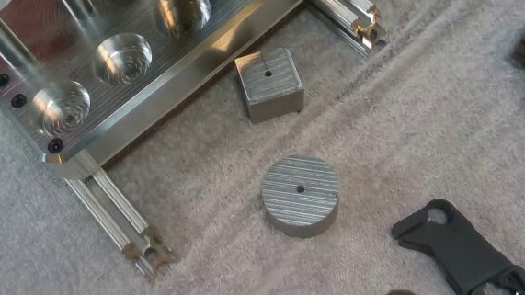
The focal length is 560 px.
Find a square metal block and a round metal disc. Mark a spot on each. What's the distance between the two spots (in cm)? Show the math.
Square metal block: at (269, 84), depth ≈ 38.8 cm
Round metal disc: at (301, 195), depth ≈ 35.5 cm
Gap across the image ≈ 7.8 cm
Depth gap = 38.8 − 35.5 = 3.3 cm
Distance = √(gap across the image² + depth gap²) = √(7.8² + 3.3²) = 8.5 cm
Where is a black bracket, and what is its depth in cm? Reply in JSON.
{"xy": [465, 260], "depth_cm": 34.1}
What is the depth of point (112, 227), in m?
0.371
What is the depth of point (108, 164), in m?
0.415
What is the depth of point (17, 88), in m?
0.380
